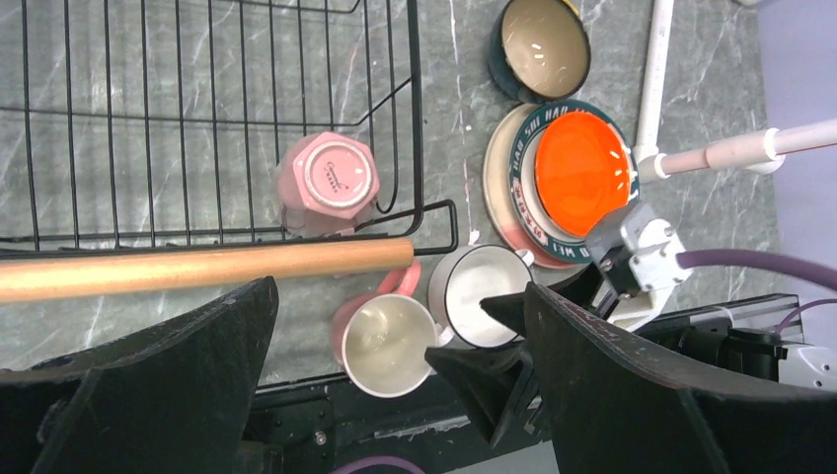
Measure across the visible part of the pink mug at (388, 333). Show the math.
Real size ≈ 8.6 cm
Opposite edges: (334, 351), (434, 320)
Size in pixels = √((434 - 334)² + (351 - 320)²) = 105 px
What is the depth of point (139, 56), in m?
0.38
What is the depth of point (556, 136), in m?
0.50
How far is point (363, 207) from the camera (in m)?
0.31
